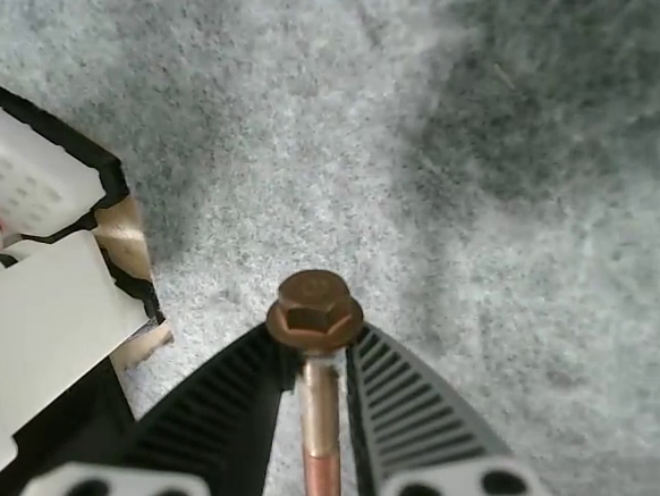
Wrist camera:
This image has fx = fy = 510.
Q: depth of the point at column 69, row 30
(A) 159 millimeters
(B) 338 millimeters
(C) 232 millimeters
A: (A)
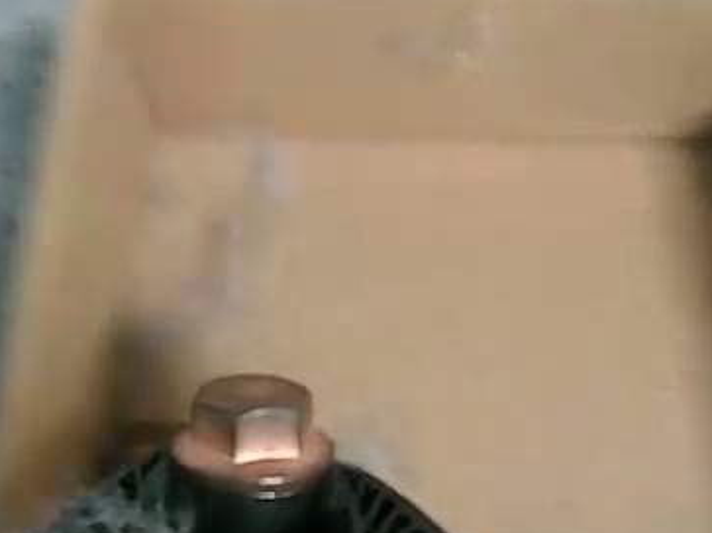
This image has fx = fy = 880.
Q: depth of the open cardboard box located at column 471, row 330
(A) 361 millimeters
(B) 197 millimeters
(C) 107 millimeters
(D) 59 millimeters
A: (B)
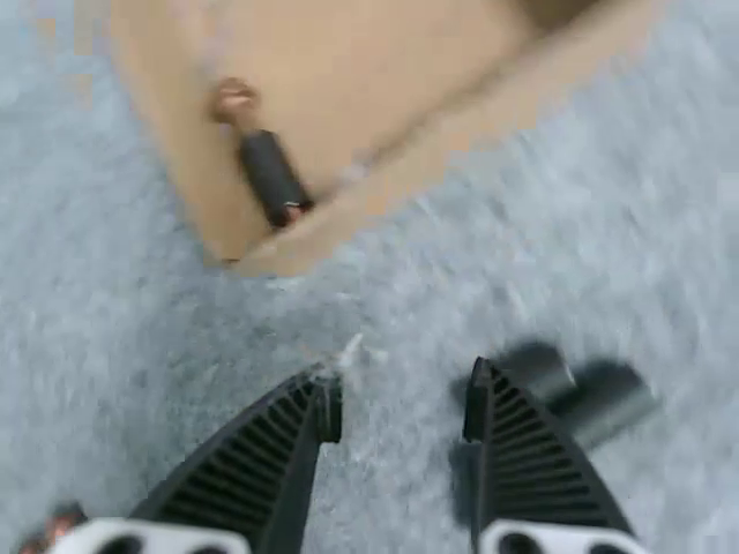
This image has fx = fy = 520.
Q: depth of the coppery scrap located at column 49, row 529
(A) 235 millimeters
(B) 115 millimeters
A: (A)
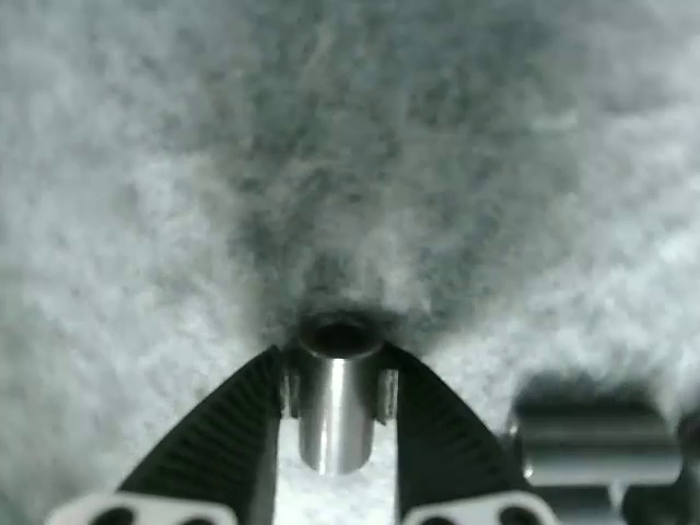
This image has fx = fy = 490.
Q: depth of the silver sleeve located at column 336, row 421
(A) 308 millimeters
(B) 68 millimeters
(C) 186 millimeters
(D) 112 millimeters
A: (D)
